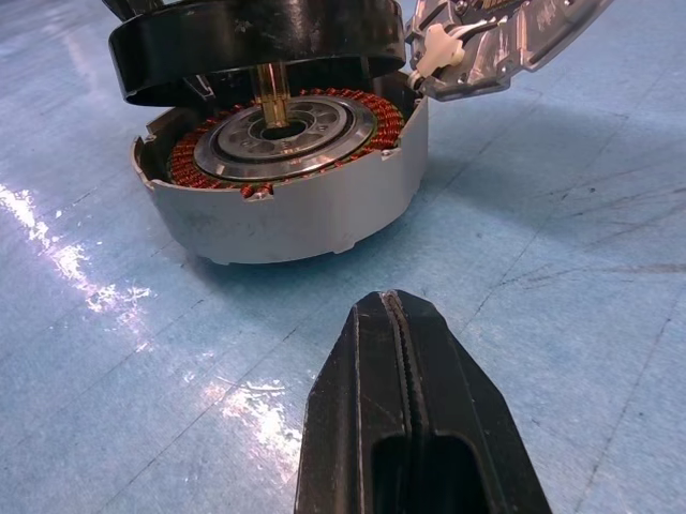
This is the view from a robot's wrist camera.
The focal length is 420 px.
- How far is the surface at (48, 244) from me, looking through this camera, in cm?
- 17.0 cm
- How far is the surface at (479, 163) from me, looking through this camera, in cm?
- 15.9 cm
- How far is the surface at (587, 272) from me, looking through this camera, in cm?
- 11.6 cm
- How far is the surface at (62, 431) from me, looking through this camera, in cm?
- 10.9 cm
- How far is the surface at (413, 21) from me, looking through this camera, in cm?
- 15.5 cm
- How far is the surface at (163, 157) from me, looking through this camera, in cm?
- 14.4 cm
